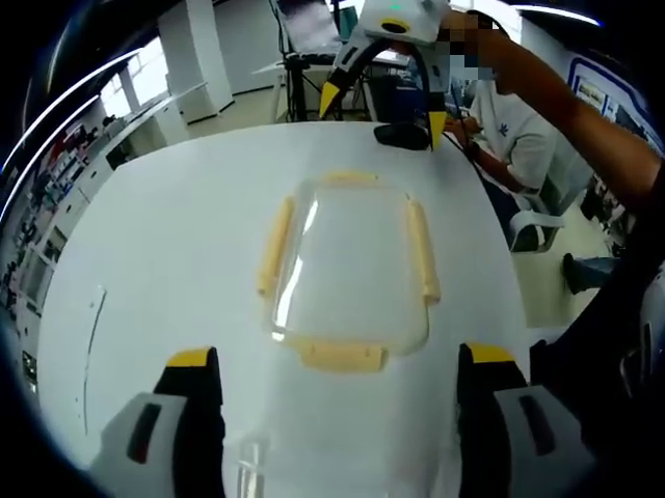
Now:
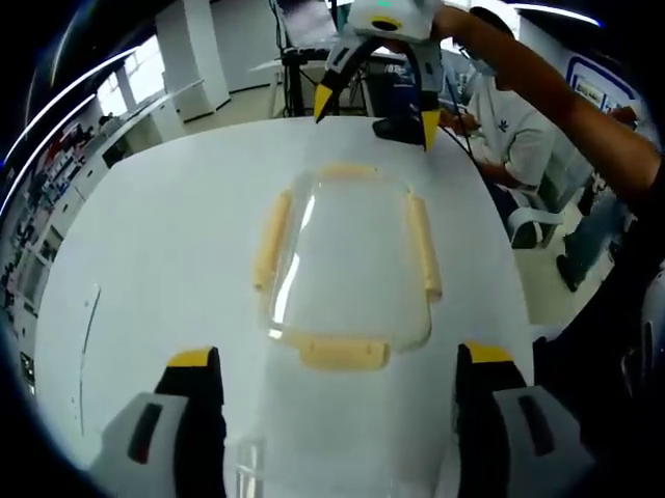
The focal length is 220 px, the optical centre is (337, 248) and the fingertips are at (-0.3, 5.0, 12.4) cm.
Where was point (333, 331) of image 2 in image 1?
[333, 335]
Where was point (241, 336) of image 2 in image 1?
[245, 339]
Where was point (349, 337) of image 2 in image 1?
[349, 341]
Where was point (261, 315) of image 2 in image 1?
[264, 319]
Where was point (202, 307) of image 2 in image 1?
[206, 310]
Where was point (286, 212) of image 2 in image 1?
[289, 219]
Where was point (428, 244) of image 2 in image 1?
[427, 250]
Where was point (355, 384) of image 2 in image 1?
[355, 385]
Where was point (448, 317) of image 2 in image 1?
[446, 322]
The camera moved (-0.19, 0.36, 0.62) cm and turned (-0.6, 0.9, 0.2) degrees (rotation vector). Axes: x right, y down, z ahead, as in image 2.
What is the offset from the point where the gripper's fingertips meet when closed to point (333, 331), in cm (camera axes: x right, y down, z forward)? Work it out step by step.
In image 1: (333, 335)
Lens distortion: small
Corrected for the turn = (333, 335) rotated by (0.6, -0.9, -0.2) degrees = (330, 332)
Disparity in x = 330 - 333 = -3 px, too small to triangulate
Depth by eye: about 16.4 cm
Right of the camera: about -0.3 cm
Down from the camera: about 6.6 cm
From the fingertips = (right, down, depth) - fingertips = (-0.3, 6.6, 16.4) - (-0.3, 5.0, 12.4) = (0.0, 1.6, 4.0) cm
Would closing now pinch that exact spot? no
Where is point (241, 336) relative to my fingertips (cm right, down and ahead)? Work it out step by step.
In image 1: (245, 339)
Lens distortion: too large to triangulate
Depth by eye: about 16.3 cm
Right of the camera: about -8.2 cm
Down from the camera: about 7.5 cm
From the fingertips = (right, down, depth) - fingertips = (-8.2, 7.5, 16.3) - (-0.3, 5.0, 12.4) = (-7.9, 2.5, 3.9) cm
Would closing now pinch that exact spot? no
